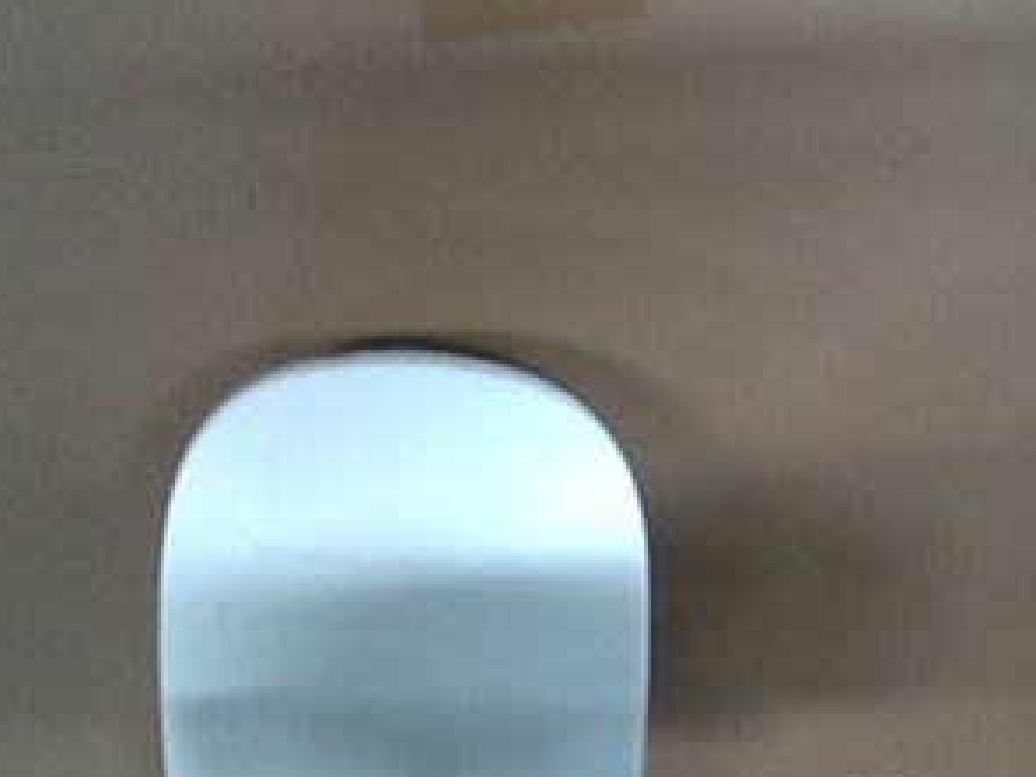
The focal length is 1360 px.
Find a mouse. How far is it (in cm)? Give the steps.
Location: (404, 558)
Endpoints: (162, 701), (645, 701)
Apparent span = 645 − 162 = 483 px
True span ≈ 6.1 cm
Depth = focal length × true span ÷ apparent span = 1360 × 6.1 ÷ 483 = 17.2 cm
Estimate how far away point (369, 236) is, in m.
0.164
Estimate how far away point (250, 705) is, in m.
0.171
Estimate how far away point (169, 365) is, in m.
0.172
